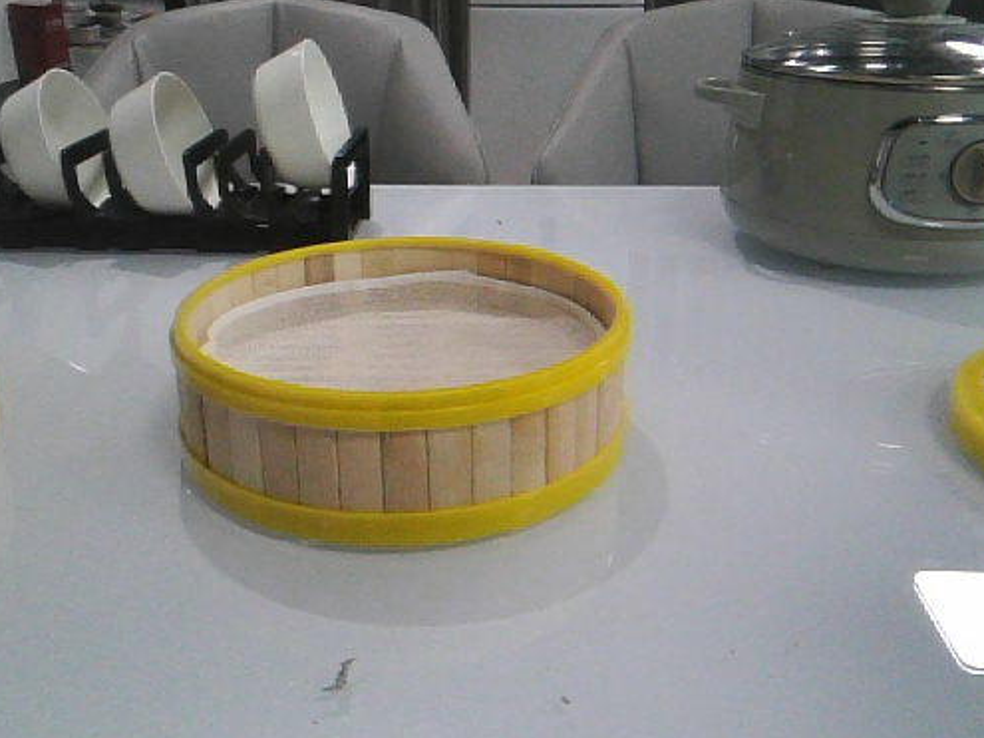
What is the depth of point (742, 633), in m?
0.358
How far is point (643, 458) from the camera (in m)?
0.476
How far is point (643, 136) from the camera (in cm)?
108.3
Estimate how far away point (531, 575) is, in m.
0.392
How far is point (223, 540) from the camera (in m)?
0.415
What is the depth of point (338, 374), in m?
0.490
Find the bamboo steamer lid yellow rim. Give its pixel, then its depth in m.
(981, 432), 0.455 m
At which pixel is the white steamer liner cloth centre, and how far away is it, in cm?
(366, 333), 54.3 cm
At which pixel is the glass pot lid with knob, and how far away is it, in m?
(919, 36), 0.701 m
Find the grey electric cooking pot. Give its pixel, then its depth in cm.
(913, 140), 63.1 cm
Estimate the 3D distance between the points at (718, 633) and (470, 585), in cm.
9.6
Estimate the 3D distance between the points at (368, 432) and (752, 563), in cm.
16.5
